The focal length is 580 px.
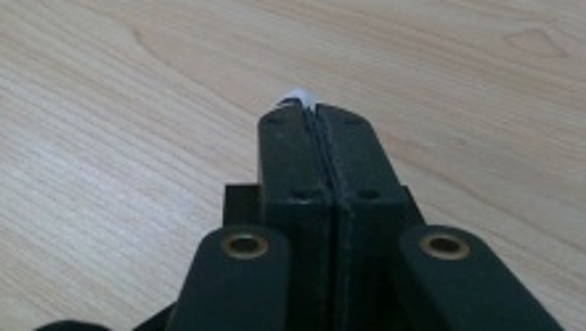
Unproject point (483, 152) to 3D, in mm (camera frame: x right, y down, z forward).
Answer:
(59, -4, 183)

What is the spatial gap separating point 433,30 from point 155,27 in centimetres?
9.9

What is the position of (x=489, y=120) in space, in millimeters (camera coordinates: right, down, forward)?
(62, -15, 187)

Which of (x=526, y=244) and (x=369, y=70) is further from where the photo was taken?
(x=369, y=70)

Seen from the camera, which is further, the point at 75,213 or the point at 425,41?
the point at 425,41

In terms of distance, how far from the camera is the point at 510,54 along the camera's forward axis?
19.8 cm

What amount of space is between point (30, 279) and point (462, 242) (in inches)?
5.35

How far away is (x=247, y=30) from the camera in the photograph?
20.2 cm

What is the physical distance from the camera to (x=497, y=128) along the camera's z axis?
0.19 meters

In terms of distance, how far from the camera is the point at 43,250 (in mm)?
170

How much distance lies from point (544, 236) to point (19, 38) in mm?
186

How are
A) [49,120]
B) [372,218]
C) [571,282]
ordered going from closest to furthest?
[372,218] < [571,282] < [49,120]

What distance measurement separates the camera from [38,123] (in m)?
0.19

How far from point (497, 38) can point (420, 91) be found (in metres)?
0.04

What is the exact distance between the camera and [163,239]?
0.17 meters

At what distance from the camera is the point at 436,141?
0.18 metres

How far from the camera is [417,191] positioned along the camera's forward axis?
17.8 centimetres

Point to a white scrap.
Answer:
(300, 96)
